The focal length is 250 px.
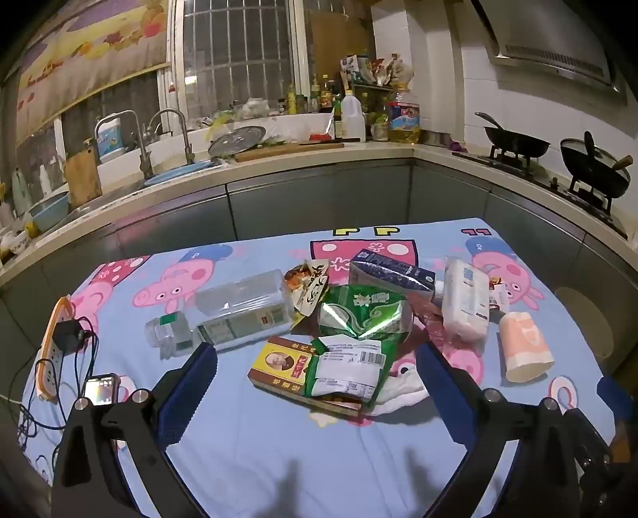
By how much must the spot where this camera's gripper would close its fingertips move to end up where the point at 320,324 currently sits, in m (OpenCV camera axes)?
(0.006, 0.020, 0.132)

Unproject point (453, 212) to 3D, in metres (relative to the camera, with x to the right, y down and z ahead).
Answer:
(0.532, -0.238, 0.814)

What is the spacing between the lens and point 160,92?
0.776 metres

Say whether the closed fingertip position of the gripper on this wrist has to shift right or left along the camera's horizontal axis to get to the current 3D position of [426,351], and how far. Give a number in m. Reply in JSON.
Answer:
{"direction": "right", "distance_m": 0.051}

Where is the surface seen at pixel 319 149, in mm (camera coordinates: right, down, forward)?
(16, -440, 784)

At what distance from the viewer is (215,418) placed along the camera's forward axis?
21.4 centimetres

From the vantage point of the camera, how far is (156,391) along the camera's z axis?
6.6cm

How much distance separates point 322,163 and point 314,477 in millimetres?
812

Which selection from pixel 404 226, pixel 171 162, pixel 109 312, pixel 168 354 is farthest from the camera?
pixel 171 162

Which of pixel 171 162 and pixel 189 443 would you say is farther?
pixel 171 162

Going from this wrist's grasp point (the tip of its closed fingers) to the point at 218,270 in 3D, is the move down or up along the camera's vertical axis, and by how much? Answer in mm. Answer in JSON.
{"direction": "up", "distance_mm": 42}

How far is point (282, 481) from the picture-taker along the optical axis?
16.4 cm

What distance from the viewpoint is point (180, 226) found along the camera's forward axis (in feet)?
2.145

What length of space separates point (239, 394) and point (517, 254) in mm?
852

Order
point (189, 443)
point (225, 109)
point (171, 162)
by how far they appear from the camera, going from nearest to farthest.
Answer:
point (189, 443) → point (171, 162) → point (225, 109)

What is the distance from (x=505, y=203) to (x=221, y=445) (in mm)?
912

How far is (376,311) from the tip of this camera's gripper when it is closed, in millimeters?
146

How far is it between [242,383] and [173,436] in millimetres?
205

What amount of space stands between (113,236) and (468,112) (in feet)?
5.661

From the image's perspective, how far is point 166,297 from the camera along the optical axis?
0.377 meters

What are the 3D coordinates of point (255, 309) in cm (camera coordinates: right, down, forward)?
(-6.9, 4.1, 27.3)

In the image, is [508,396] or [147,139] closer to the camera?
[508,396]

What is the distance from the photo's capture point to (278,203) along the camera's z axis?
763 mm

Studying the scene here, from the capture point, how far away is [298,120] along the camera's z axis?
1073 mm

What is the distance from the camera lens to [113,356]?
270mm

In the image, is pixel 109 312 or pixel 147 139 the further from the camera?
pixel 147 139

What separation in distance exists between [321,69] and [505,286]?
1419 mm
